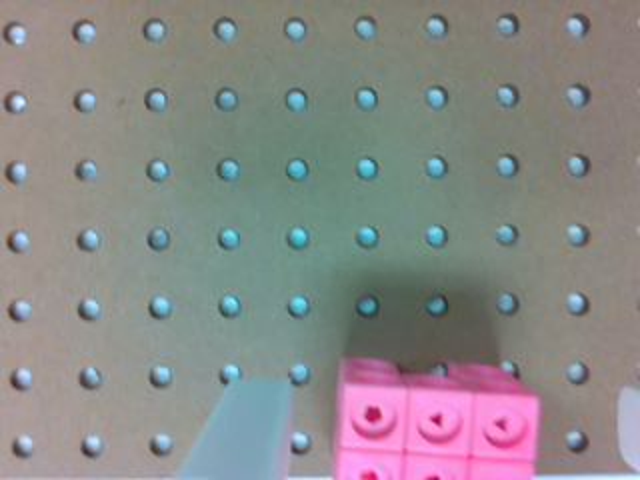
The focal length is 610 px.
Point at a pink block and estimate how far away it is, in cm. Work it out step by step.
Location: (441, 403)
Endpoints: (438, 377), (438, 455)
Span in pixels = 455 - 377 = 78 px
Physical span ≈ 2.4 cm
Depth = focal length · physical span / span in pixels = 610 · 2.4 / 78 = 18.8 cm
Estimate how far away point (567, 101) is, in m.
0.22
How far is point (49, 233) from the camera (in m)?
0.22
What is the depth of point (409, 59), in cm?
22.2
